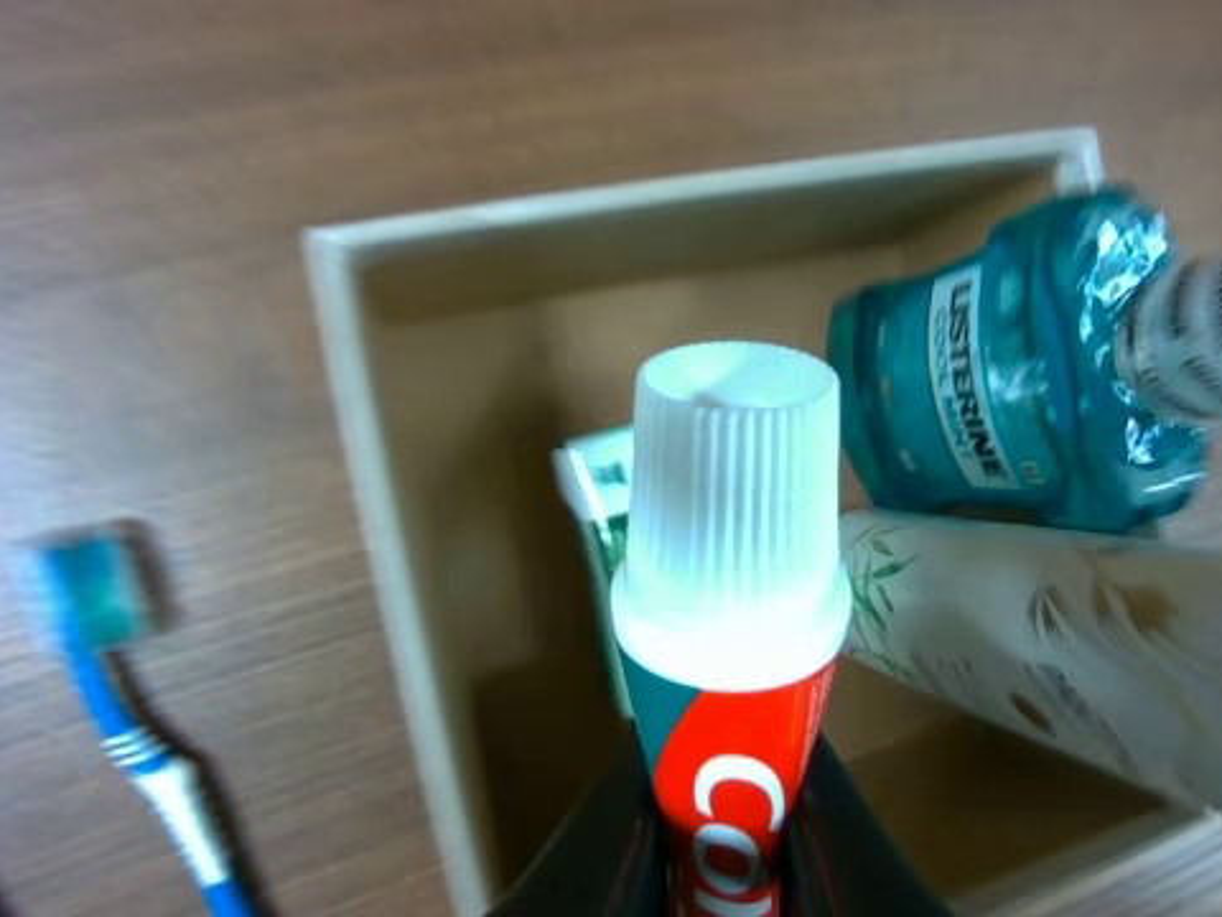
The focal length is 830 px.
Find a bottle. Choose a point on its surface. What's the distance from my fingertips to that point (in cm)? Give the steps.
Where the fingertips would meet: at (725, 753), depth ~ 9.5 cm
Bottle: at (1045, 365), depth ~ 18.2 cm
Forward = object depth - fingertip depth = 18.2 - 9.5 = 8.7 cm
Right of the fingertips ~ 7.0 cm
Down from the fingertips ~ -5.5 cm
Total distance = sqrt(forward**2 + right**2 + down**2) = sqrt(8.7**2 + 7.0**2 + (-5.5)**2) = 12.4 cm
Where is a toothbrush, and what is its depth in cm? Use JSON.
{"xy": [87, 582], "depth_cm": 23.4}
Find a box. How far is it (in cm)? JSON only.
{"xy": [456, 352], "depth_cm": 26.2}
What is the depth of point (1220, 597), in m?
0.129
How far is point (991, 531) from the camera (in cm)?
19.0
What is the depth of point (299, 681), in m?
0.251
